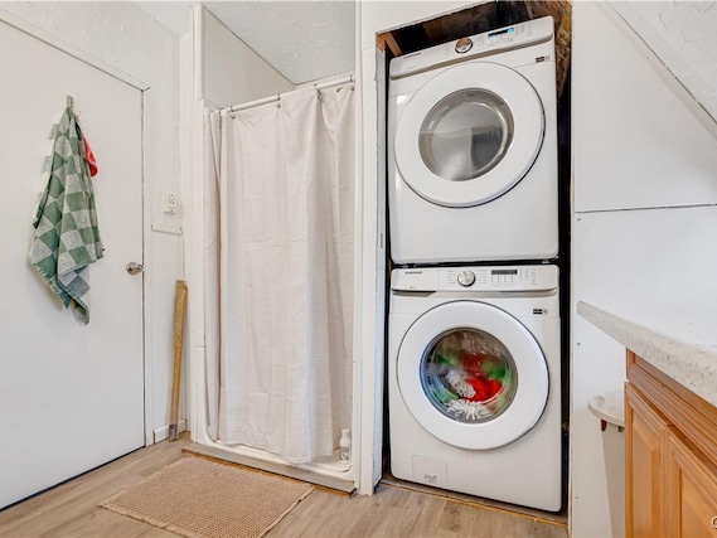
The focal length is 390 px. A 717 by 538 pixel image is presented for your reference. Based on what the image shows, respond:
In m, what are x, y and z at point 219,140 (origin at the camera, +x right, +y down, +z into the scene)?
(-0.71, -0.66, 1.98)

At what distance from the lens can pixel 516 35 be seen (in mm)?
1452

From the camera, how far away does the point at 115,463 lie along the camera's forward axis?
1808 millimetres

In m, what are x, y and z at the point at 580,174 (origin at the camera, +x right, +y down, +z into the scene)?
(0.71, -0.30, 1.25)

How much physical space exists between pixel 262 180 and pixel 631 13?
58.7 inches

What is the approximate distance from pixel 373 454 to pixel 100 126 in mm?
1922

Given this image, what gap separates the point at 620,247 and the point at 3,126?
2.24 metres

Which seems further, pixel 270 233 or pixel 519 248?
pixel 270 233

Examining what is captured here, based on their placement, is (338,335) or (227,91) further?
(227,91)

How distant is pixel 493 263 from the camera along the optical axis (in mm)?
1530

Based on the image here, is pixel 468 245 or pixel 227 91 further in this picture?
pixel 227 91

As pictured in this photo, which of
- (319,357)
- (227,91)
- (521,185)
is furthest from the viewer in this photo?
(227,91)

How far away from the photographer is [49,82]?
1.60 meters

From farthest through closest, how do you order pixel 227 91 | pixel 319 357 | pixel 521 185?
pixel 227 91 > pixel 319 357 > pixel 521 185

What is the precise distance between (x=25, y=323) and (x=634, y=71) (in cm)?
233

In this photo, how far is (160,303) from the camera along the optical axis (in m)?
2.06

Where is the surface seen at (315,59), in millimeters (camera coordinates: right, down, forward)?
(-275, -1337, 2465)

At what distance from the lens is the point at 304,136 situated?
1771 millimetres

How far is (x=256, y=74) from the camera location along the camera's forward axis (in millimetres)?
2408

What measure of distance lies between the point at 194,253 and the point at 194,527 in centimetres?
123

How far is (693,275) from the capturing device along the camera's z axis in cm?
115

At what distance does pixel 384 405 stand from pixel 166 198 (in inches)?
62.0

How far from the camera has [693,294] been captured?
114 centimetres
